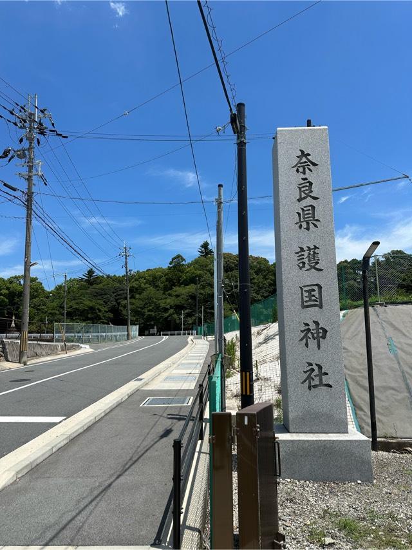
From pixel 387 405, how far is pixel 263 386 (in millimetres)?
4102

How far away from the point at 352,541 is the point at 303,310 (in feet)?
9.78

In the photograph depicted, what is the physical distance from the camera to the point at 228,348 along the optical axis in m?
19.4

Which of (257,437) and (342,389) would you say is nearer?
(257,437)

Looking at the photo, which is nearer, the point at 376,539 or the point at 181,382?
the point at 376,539

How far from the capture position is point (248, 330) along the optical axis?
296 inches

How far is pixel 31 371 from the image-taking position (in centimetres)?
1764

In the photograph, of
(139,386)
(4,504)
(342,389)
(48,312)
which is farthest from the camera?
(48,312)

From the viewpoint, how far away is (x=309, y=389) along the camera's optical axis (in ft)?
19.0

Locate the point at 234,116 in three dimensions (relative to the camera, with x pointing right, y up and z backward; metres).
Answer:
(0.59, 3.29, -8.30)

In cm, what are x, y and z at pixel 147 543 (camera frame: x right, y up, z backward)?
(-53, -242, -361)

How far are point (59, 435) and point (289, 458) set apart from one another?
3.98 m

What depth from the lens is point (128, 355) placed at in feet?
83.3

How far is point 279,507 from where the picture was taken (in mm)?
4609

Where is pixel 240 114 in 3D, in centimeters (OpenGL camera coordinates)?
(72, 335, -835)

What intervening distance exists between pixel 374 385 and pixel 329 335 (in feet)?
10.3

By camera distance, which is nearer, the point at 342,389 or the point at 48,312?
the point at 342,389

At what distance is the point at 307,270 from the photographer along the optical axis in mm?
6121

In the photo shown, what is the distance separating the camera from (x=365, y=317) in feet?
23.4

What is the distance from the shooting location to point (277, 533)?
12.3 feet

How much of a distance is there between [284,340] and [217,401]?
167 cm

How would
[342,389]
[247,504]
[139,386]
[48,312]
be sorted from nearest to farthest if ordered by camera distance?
[247,504]
[342,389]
[139,386]
[48,312]

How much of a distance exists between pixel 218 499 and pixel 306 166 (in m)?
4.97
